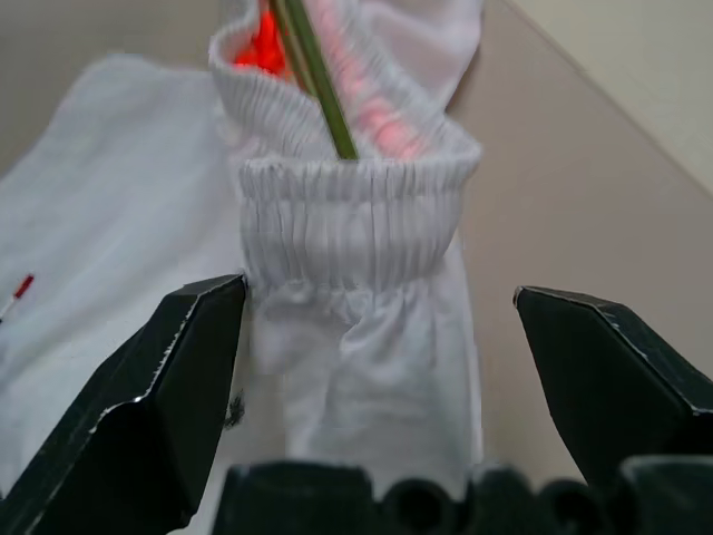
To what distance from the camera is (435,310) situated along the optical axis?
9.5 cm

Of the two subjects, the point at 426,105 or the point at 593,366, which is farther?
the point at 426,105

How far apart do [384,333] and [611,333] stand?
40 mm

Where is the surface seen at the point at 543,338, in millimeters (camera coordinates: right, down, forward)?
(39, 14, 90)

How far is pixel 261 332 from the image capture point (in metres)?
0.10

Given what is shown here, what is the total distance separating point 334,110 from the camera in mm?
104

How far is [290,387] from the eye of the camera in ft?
0.32

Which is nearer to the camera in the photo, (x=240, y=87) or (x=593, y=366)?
(x=593, y=366)

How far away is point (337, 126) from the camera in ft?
0.34

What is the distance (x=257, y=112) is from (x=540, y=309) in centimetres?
8.0

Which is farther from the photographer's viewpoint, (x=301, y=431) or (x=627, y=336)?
(x=301, y=431)

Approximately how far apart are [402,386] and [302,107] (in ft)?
0.22

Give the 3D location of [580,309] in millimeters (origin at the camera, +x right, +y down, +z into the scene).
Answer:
(40, 7, 77)

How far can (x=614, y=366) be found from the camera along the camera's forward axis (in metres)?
0.07

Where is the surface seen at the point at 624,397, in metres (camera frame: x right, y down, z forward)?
(0.041, 0.020, 0.067)

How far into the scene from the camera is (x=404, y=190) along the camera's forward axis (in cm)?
8.8

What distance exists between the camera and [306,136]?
0.10 metres

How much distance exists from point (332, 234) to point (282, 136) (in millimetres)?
33

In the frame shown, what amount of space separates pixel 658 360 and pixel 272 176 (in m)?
0.07

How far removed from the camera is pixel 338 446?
91 millimetres
